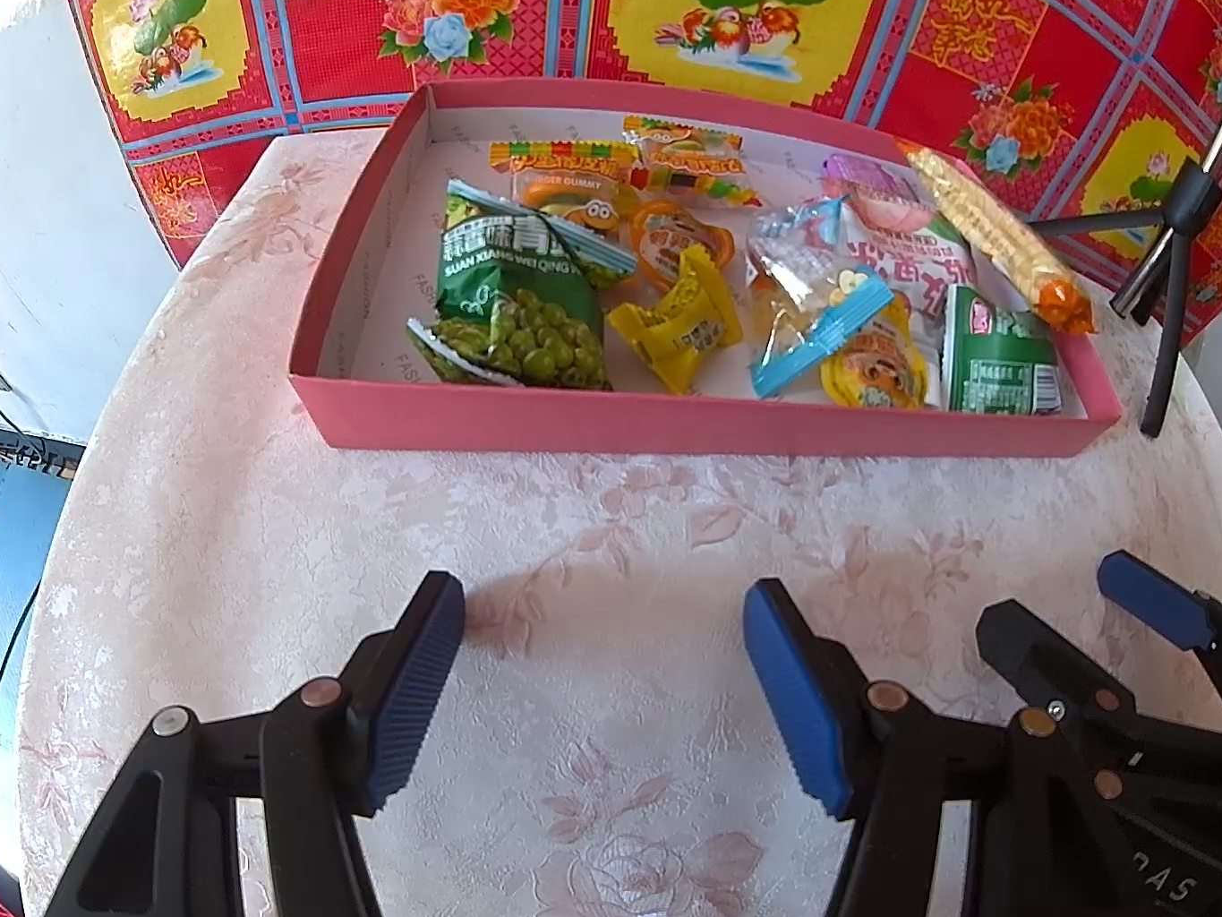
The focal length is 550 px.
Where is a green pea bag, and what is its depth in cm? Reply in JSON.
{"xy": [521, 318], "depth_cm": 12.3}
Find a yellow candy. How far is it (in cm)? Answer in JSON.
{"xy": [695, 318], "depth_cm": 14.2}
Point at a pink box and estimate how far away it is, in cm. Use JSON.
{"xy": [446, 132], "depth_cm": 21.2}
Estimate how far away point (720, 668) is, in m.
0.119
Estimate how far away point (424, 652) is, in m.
0.093
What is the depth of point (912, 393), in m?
0.146
